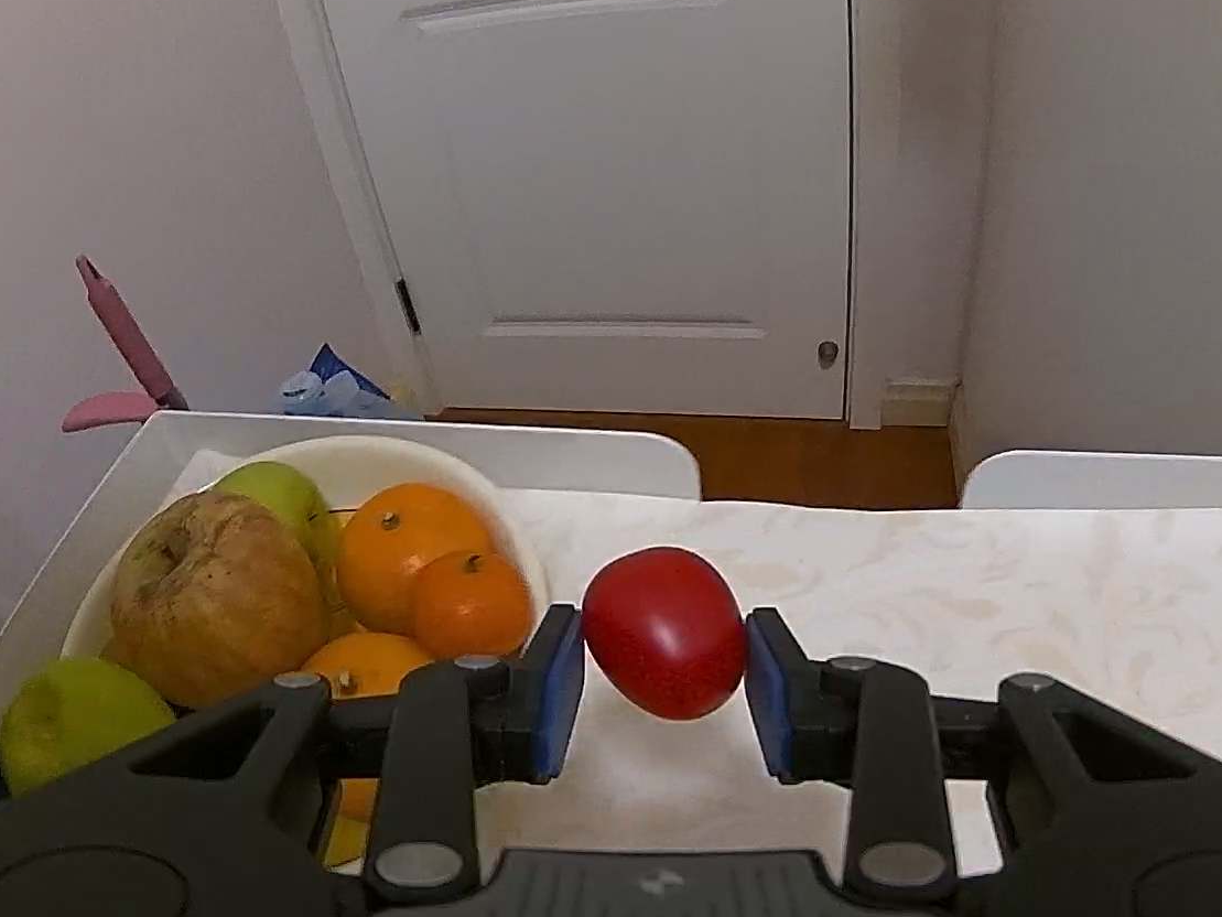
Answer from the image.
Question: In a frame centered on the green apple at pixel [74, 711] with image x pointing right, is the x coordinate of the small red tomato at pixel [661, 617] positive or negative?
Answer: positive

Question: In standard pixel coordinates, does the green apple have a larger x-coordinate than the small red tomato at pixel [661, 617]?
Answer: no

